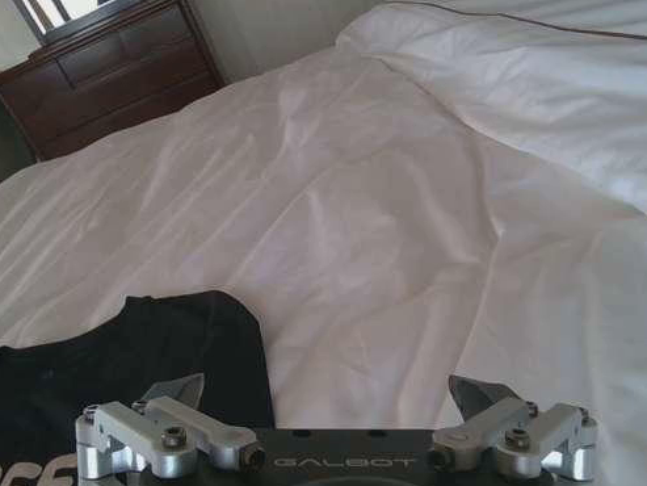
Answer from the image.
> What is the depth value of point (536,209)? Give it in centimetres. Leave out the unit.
47.6
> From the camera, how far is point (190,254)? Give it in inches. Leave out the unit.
25.1
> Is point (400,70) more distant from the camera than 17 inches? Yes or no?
Yes.
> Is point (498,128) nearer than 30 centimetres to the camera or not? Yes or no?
No.
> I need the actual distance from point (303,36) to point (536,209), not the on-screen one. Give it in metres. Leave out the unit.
3.067
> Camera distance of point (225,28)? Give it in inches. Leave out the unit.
124.5
